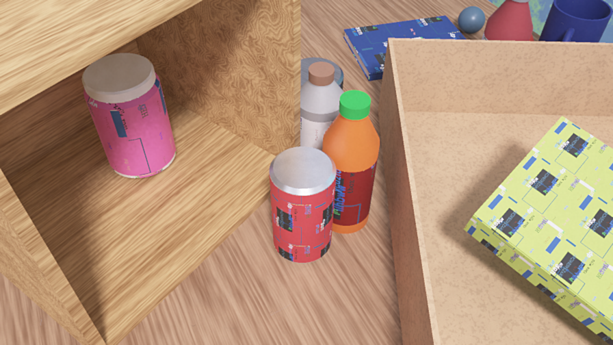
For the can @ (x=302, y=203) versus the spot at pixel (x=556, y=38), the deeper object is the spot at pixel (x=556, y=38).
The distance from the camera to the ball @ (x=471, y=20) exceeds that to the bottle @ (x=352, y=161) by 13.9 in.
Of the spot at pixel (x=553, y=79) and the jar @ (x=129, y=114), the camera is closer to the jar @ (x=129, y=114).
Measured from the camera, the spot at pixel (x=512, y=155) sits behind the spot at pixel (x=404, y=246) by 7.0 in.
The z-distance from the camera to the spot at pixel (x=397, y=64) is 27.3 in.
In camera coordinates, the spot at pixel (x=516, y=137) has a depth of 28.2 in.
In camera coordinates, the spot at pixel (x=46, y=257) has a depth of 15.0 in.
